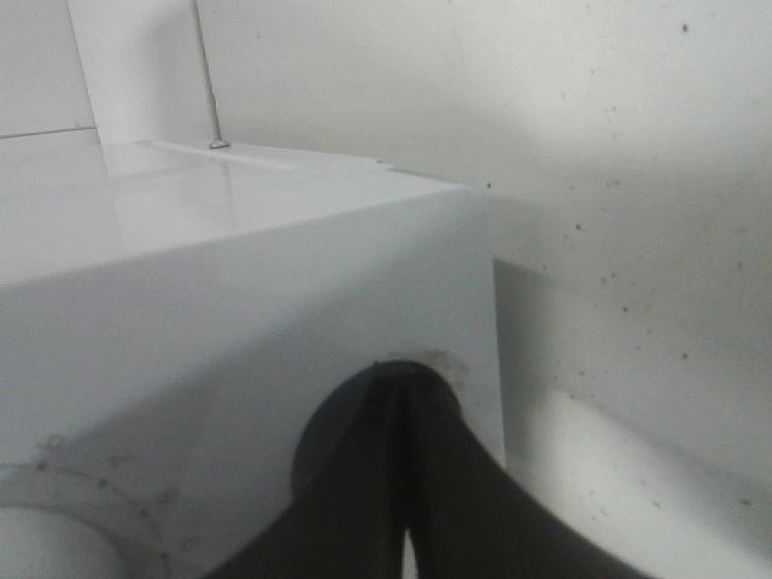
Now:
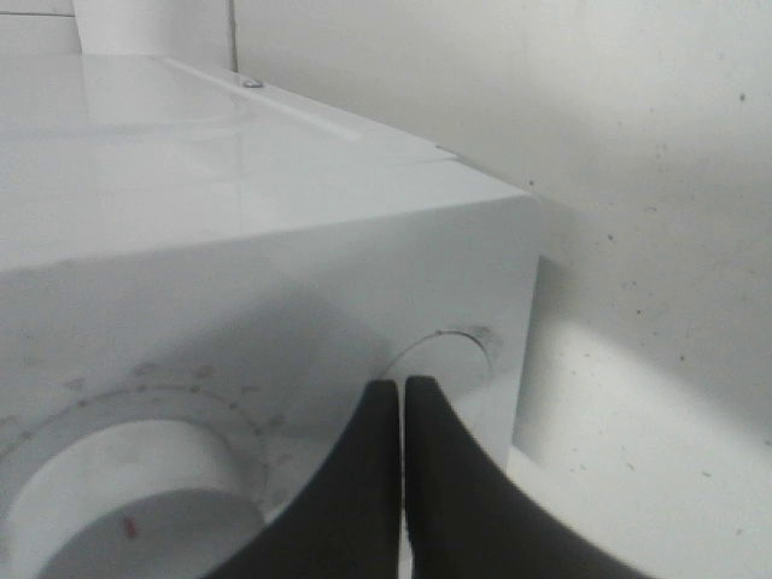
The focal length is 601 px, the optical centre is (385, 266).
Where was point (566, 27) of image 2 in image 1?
[489, 3]
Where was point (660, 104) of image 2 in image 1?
[598, 57]
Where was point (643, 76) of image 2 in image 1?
[574, 31]
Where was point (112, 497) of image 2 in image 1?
out of view
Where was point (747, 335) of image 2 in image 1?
[754, 312]
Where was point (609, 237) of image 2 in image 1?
[576, 225]
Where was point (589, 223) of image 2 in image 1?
[553, 215]
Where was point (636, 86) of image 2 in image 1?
[569, 45]
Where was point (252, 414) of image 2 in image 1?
[135, 490]
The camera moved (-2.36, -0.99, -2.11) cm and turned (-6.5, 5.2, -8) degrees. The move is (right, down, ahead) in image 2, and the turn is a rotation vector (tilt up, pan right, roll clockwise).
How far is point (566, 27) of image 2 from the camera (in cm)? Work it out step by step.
Match in image 1: (489, 3)
Lens distortion: small
Without the rotation = (489, 3) rotated by (6.5, -5.2, 8) degrees = (480, -64)
Parallax in y = -64 - 27 = -91 px
Pixels from centre = -64 - 266 = -330 px
Depth = (focal length × move down - pixels from centre × move ahead) / parallax = (601 × (-0.99) - (-330) × (-2.11)) / (-91) = (-594.99 - 696.3) / (-91) = -1291.29 / (-91) = 14.2 cm
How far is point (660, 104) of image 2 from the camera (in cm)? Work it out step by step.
Match in image 1: (598, 57)
Lens distortion: small
Without the rotation = (598, 57) rotated by (6.5, -5.2, 8) degrees = (578, 14)
Parallax in y = 14 - 104 = -90 px
Pixels from centre = 14 - 266 = -252 px
Depth = (focal length × move down - pixels from centre × move ahead) / parallax = (601 × (-0.99) - (-252) × (-2.11)) / (-90) = (-594.99 - 531.72) / (-90) = -1126.71 / (-90) = 12.5 cm
